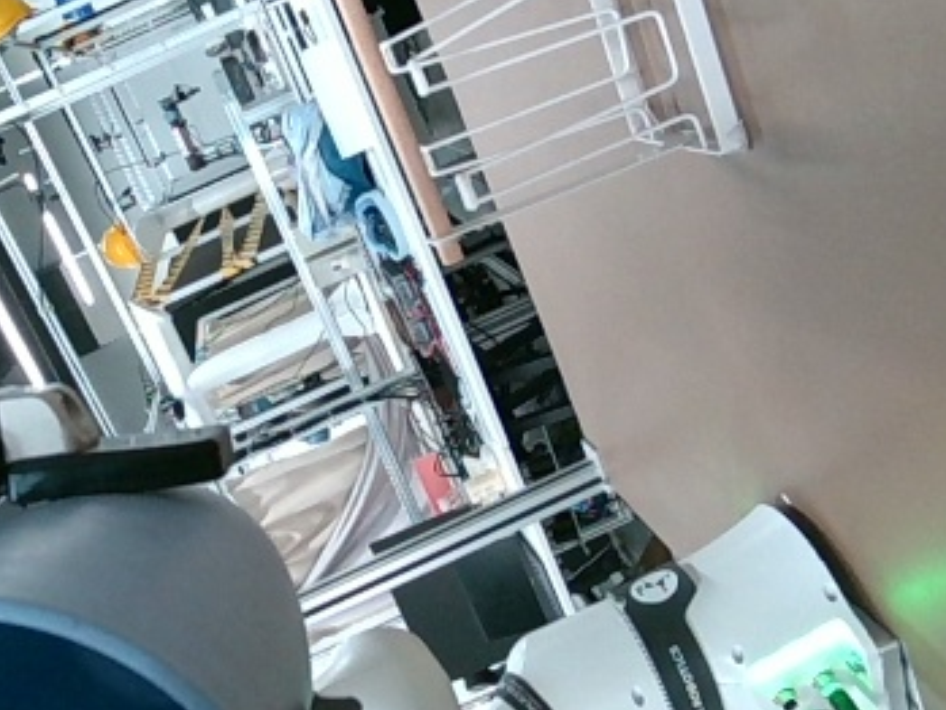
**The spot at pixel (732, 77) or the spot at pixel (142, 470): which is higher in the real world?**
the spot at pixel (142, 470)

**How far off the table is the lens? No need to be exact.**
around 10 in

